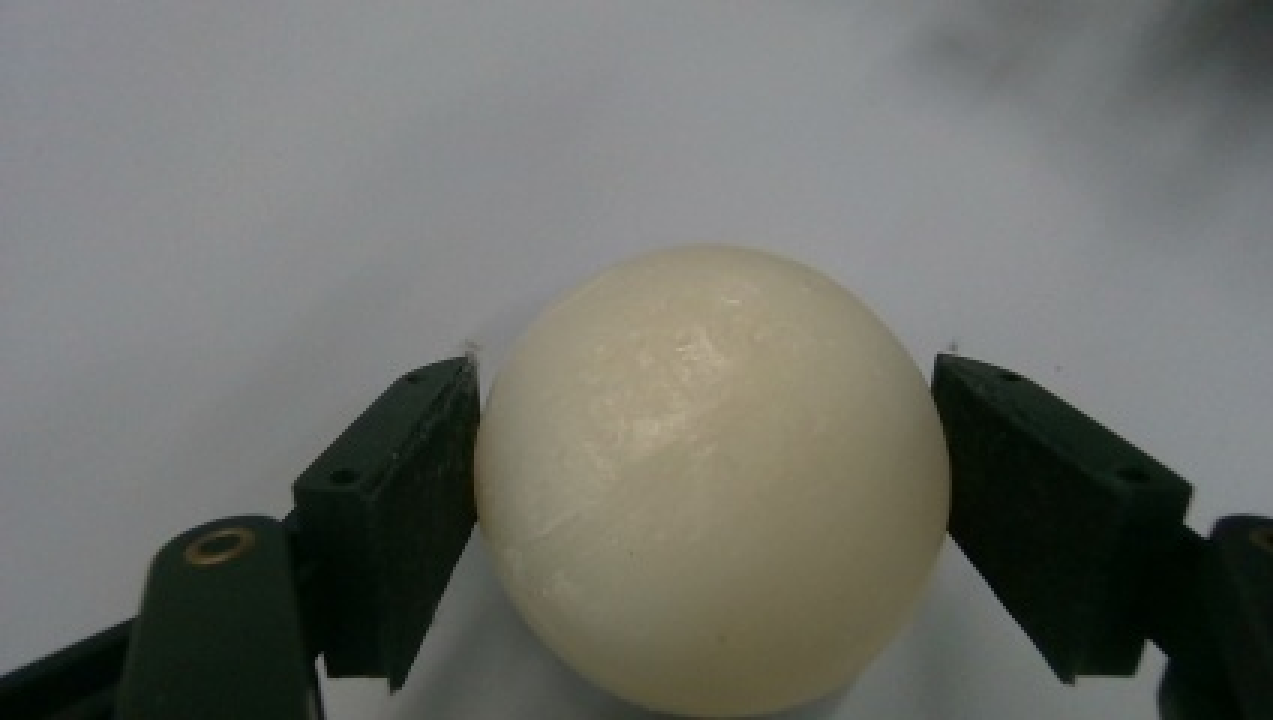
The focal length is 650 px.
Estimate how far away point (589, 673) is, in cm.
7.4
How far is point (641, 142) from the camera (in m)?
0.15
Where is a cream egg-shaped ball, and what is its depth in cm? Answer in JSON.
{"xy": [713, 484], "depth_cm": 7.3}
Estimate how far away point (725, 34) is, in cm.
16.5
